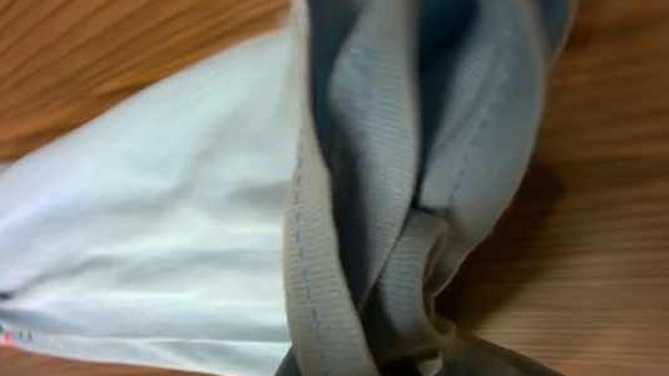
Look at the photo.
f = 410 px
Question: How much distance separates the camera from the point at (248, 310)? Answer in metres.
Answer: 0.200 m

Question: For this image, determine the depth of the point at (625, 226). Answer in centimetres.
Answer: 12.5 cm

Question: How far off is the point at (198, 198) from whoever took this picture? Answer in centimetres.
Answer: 18.7 cm

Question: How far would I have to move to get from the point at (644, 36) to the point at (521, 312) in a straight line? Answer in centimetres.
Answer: 10.2 cm

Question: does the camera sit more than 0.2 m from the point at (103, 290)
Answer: yes

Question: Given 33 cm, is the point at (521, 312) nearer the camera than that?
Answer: yes

